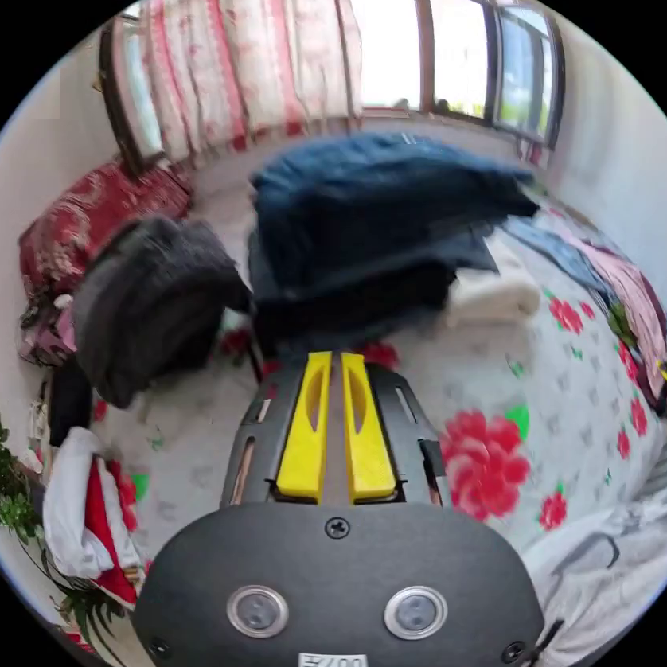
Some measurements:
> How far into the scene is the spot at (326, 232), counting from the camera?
about 21.3 centimetres
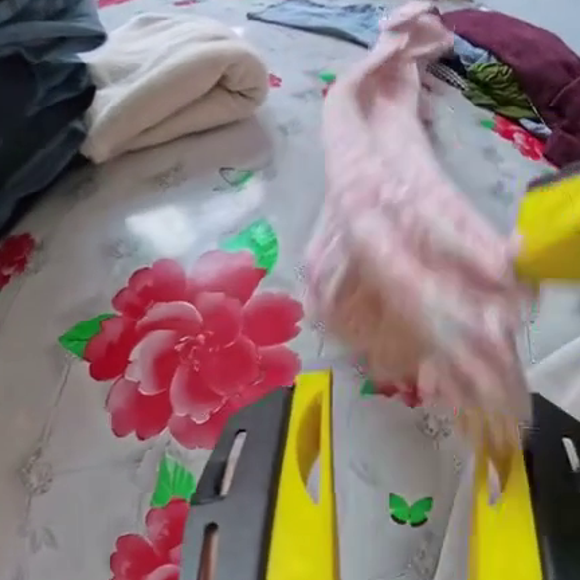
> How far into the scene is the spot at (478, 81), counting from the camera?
about 77.1 centimetres
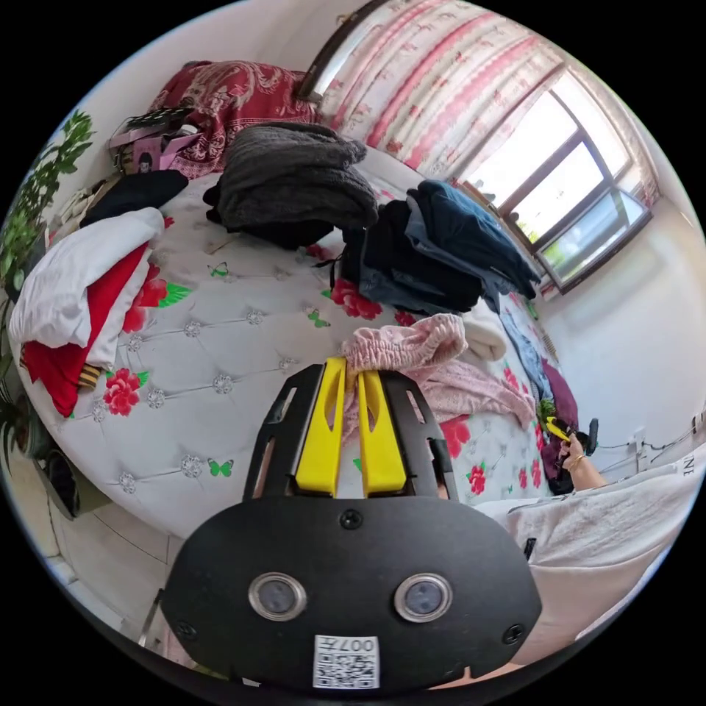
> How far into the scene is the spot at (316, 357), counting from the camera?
about 45.1 centimetres
